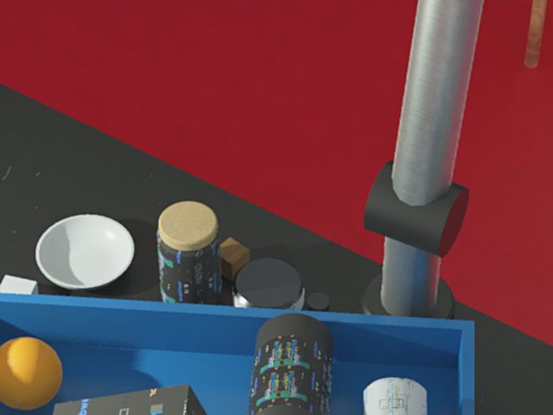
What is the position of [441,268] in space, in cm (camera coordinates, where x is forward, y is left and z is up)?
(338.5, -31.7, -11.7)

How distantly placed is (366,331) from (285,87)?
5.812 feet

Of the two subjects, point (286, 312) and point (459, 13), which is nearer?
point (459, 13)

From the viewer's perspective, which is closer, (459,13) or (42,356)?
(459,13)

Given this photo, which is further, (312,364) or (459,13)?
(312,364)

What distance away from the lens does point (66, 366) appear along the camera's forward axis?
6.702 feet

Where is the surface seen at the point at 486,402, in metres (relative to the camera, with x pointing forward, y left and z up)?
(2.013, -0.240, -0.222)

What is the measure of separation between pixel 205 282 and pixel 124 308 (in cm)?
10.6

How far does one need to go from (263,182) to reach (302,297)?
1.457 metres

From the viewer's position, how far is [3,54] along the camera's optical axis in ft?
12.462

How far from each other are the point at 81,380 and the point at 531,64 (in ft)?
6.456

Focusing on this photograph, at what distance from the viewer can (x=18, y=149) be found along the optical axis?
2.290m

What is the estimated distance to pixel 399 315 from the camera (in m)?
2.046

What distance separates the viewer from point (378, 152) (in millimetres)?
3599

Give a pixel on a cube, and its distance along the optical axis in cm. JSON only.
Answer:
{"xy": [232, 258], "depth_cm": 211.9}

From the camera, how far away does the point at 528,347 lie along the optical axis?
2.067 meters

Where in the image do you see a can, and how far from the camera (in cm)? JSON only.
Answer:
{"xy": [269, 285], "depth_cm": 208.5}

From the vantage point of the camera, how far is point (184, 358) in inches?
80.76

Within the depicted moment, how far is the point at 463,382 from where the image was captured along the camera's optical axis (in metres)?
1.938
